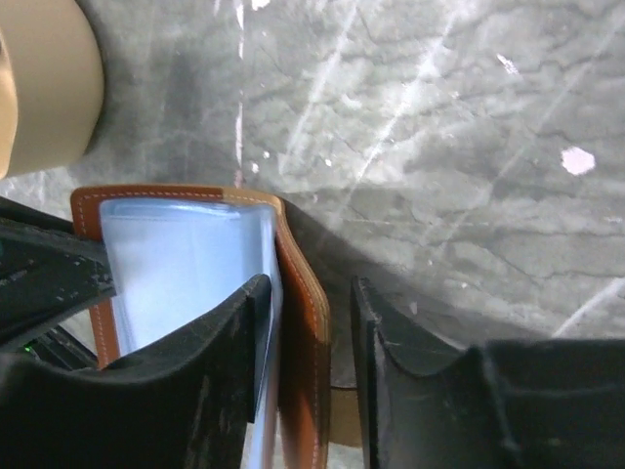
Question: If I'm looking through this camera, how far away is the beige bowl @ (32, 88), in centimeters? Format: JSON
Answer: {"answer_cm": 18.1}

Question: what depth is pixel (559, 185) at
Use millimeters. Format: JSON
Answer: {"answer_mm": 107}

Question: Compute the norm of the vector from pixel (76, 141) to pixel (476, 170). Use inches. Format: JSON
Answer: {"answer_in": 7.8}

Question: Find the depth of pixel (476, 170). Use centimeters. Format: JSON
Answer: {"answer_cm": 11.9}

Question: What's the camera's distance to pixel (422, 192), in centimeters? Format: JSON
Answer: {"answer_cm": 13.1}

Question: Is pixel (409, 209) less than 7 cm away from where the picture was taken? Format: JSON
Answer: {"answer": false}

